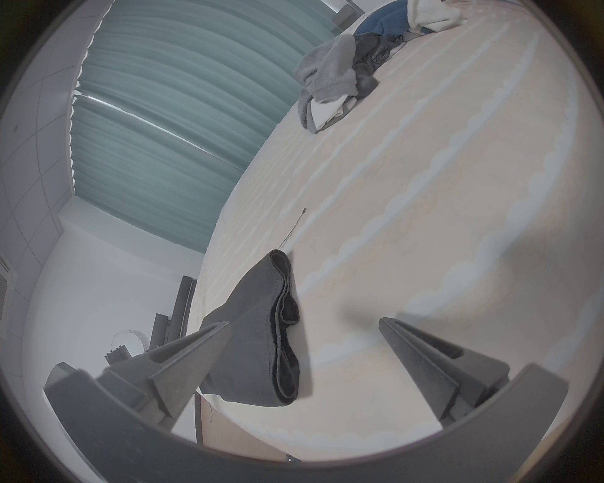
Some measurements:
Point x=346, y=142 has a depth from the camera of 8.7 in.
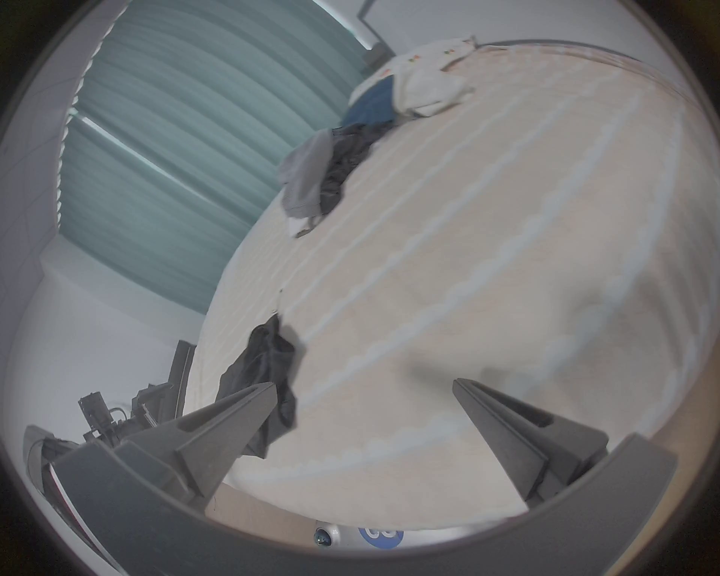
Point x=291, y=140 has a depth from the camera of 47.0 in.
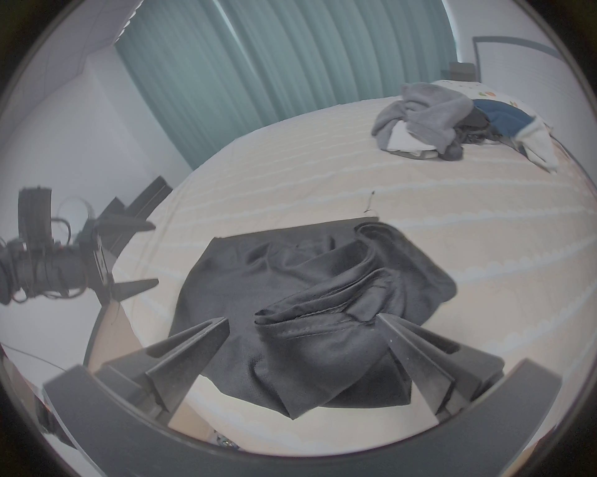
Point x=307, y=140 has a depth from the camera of 19.9 in.
